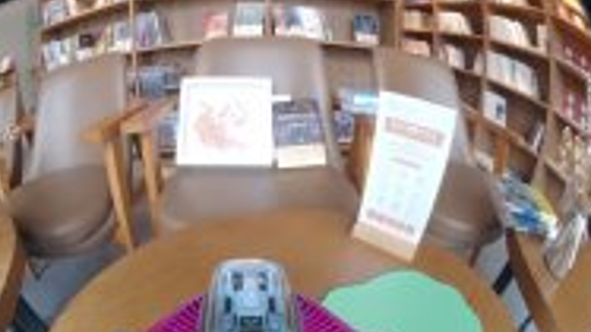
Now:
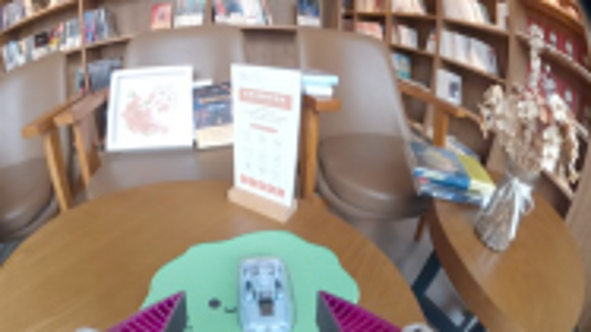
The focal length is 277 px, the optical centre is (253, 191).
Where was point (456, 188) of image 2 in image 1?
[531, 220]
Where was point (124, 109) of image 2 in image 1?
[196, 120]
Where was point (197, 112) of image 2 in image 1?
[276, 129]
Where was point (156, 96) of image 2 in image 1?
[231, 109]
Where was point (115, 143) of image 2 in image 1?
[185, 157]
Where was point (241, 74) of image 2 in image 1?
[390, 102]
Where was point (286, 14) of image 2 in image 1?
[343, 29]
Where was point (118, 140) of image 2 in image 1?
[188, 154]
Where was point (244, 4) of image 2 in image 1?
[304, 17]
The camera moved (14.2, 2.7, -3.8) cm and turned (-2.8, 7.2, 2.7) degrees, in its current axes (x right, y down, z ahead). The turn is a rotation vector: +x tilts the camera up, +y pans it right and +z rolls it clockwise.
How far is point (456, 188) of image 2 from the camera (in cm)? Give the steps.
Match in image 1: (531, 220)
Lens distortion: too large to triangulate
Depth: about 46.1 cm
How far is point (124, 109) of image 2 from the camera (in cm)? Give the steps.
Match in image 1: (196, 120)
Lens distortion: too large to triangulate
Depth: about 83.8 cm
